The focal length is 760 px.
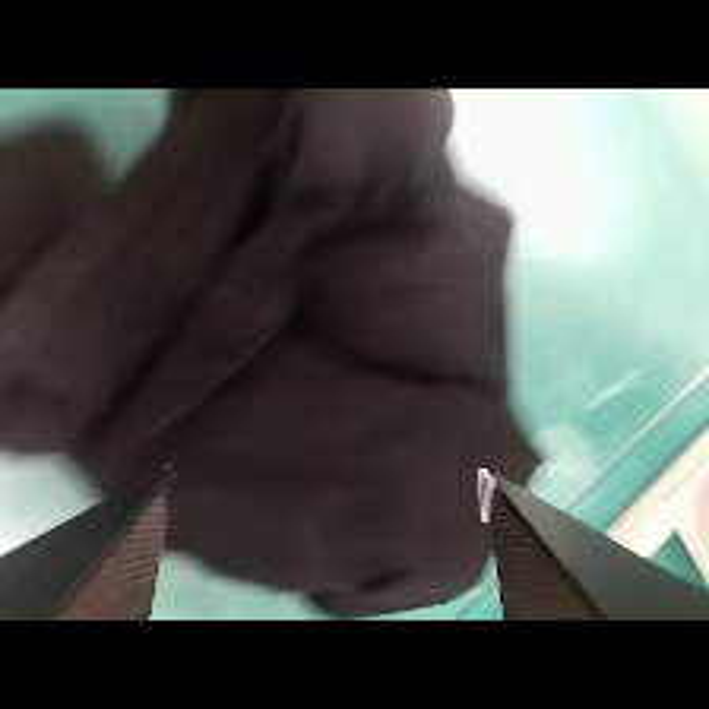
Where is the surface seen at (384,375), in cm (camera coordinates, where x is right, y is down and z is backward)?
(2.3, 0.4, -32.8)

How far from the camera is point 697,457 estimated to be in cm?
39.2

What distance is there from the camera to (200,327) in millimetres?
294

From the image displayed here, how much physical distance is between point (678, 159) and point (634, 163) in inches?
1.08

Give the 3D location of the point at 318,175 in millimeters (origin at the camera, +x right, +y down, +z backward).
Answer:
(-5, -75, -299)

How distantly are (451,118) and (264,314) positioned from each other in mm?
114

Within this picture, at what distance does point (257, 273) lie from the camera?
29.9cm

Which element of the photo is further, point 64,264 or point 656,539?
point 656,539

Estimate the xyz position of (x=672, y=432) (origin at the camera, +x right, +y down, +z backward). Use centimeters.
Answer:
(17.4, 3.3, -38.6)

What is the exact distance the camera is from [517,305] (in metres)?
0.34

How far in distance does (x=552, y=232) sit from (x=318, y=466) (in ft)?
0.49

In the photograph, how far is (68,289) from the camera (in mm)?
275

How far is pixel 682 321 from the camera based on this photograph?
38.2 centimetres

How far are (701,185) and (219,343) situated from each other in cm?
25.3

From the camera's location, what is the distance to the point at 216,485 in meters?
0.31

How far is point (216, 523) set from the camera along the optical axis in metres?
0.31

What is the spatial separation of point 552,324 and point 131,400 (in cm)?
19.3

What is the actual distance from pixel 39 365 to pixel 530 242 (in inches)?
8.45

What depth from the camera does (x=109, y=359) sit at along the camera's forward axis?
11.16 inches
